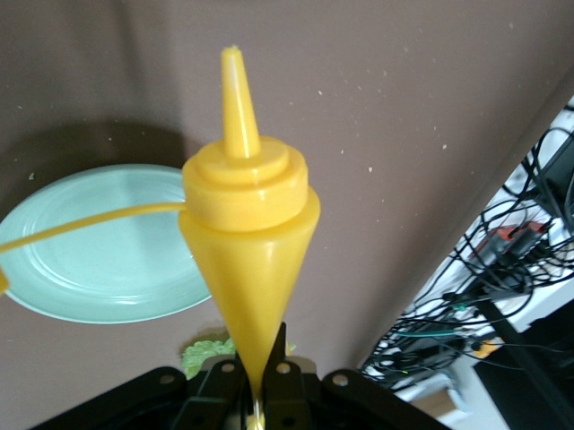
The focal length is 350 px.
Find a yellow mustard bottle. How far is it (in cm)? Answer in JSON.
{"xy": [247, 223], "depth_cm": 9.4}
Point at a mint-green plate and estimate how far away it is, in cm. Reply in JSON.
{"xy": [126, 269], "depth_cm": 32.3}
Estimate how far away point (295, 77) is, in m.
0.252
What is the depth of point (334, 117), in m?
0.291
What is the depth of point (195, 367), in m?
0.533
